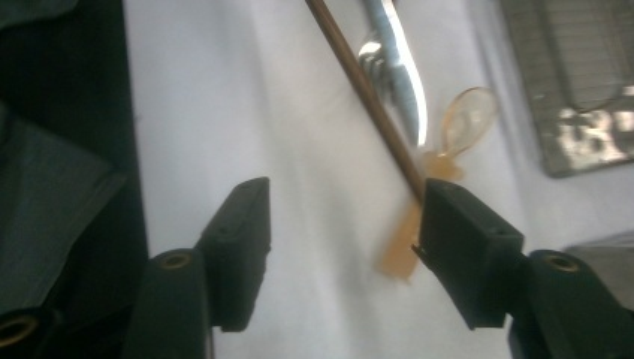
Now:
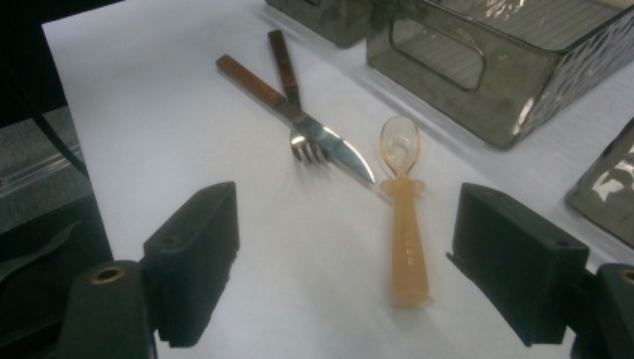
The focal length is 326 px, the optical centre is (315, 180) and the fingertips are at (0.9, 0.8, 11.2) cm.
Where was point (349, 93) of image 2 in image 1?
[450, 19]
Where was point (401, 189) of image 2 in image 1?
[439, 170]
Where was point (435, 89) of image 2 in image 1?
[541, 70]
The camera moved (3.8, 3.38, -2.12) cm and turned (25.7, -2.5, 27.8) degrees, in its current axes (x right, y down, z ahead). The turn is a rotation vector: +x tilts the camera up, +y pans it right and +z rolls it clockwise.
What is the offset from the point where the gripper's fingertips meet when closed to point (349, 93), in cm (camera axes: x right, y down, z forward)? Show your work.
Match in image 1: (450, 19)
Lens distortion: small
Without the rotation = (450, 19) rotated by (-25.7, 2.5, -27.8) degrees = (399, 130)
Parallax in x = 399 − 349 = 50 px
Pixels from centre = 399 − 315 = 84 px
Depth = (focal length × move right − pixels from centre × move ahead) / parallax = (326 × 3.8 − 84 × (-2.12)) / 50 = (1238.8 − (-178.08)) / 50 = 1416.88 / 50 = 28.3 cm
Right of the camera = (x − centre x) × depth / focal length = (349 − 315) × 28.3 / 326 = 3.0 cm
Down from the camera = (y − centre y) × depth / focal length = (93 − 180) × 28.3 / 326 = -7.6 cm
From the fingertips = (right, down, depth) − fingertips = (3.0, -7.6, 28.3) − (0.9, 0.8, 11.2) = (2.1, -8.4, 17.1) cm
If I closed now, would that point be between the fingertips? no
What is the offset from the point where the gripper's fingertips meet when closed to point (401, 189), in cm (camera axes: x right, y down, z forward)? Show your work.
Match in image 1: (439, 170)
Lens distortion: small
Without the rotation = (439, 170) rotated by (-25.7, 2.5, -27.8) degrees = (478, 252)
Parallax in x = 478 − 401 = 77 px
Pixels from centre = 478 − 315 = 163 px
Depth = (focal length × move right − pixels from centre × move ahead) / parallax = (326 × 3.8 − 163 × (-2.12)) / 77 = (1238.8 − (-345.56)) / 77 = 1584.36 / 77 = 20.6 cm
Right of the camera = (x − centre x) × depth / focal length = (401 − 315) × 20.6 / 326 = 5.4 cm
Down from the camera = (y − centre y) × depth / focal length = (189 − 180) × 20.6 / 326 = 0.6 cm
From the fingertips = (right, down, depth) − fingertips = (5.4, 0.6, 20.6) − (0.9, 0.8, 11.2) = (4.5, -0.2, 9.4) cm
If I closed now, would that point be between the fingertips? no
